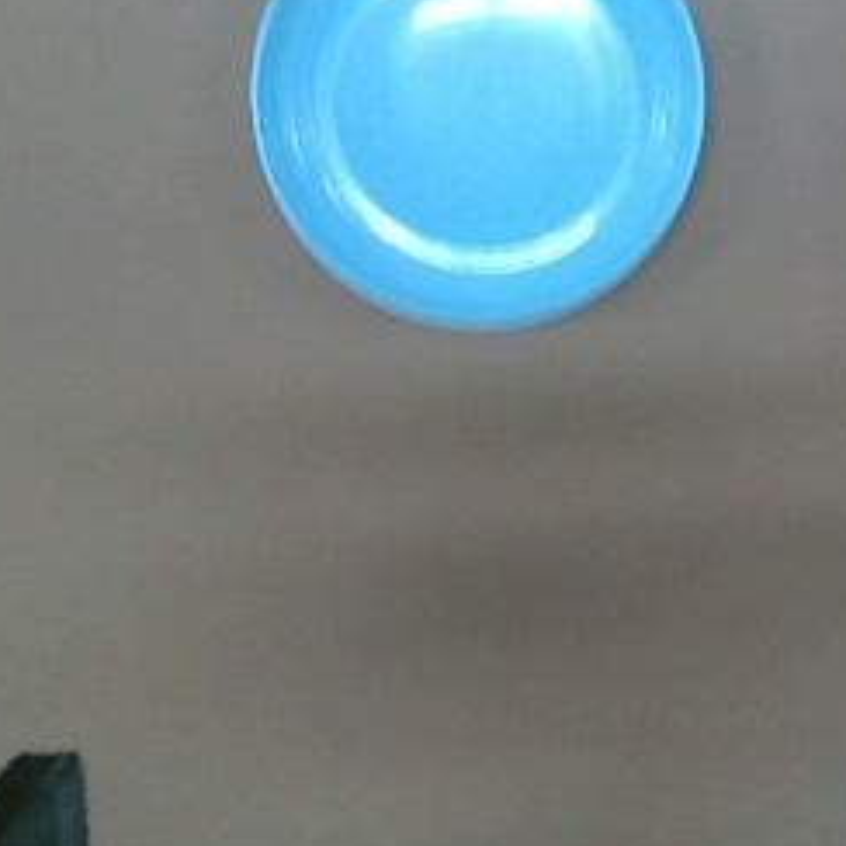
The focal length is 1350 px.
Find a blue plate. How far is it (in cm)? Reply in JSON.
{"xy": [483, 95], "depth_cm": 59.9}
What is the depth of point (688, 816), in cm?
64.7
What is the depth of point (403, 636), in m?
0.640
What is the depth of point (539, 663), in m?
0.640
